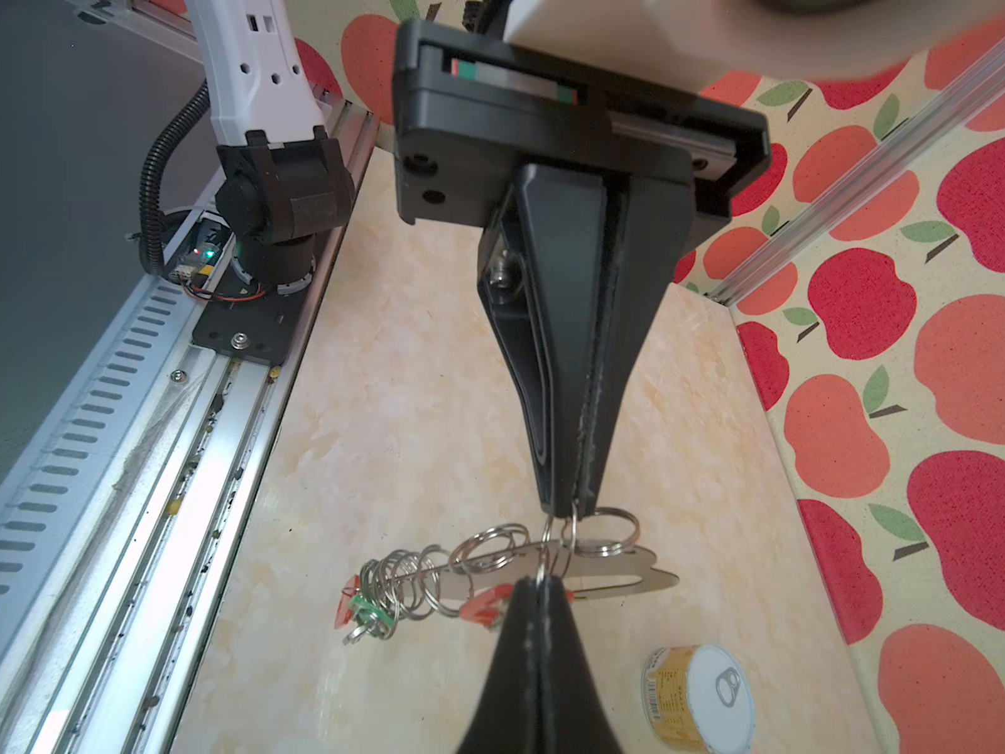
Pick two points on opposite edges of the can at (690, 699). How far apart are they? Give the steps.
True size ~ 9.4 cm
Edges: (642, 699), (752, 699)
Size in pixels = 752 - 642 = 110 px
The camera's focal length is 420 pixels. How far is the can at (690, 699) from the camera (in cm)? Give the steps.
Depth = focal length * true size / size in pixels = 420 * 9.4 / 110 = 35.9 cm
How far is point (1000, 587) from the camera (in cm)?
47.8
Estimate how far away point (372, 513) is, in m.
0.359
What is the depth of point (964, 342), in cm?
55.5
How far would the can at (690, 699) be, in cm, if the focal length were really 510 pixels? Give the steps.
Depth = focal length * true size / size in pixels = 510 * 9.4 / 110 = 43.6 cm
